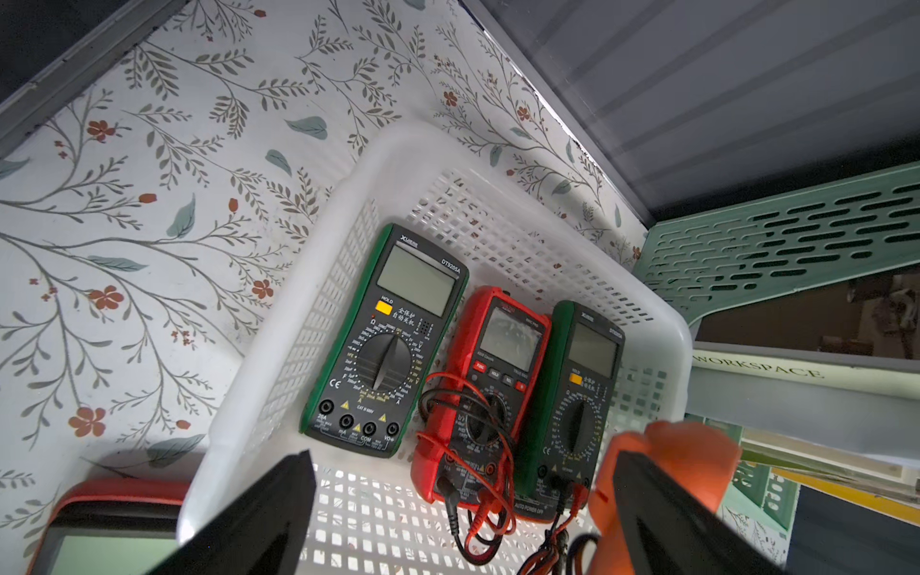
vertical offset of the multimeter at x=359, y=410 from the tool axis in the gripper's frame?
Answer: 0.105m down
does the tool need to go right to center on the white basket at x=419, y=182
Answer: No
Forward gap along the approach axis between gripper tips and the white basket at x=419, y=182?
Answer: About 0.186m
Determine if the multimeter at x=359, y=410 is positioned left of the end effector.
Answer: Yes
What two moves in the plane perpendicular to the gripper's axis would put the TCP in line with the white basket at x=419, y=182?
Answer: 0.029m to the left / 0.044m up
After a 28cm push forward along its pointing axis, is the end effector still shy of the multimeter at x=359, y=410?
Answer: No
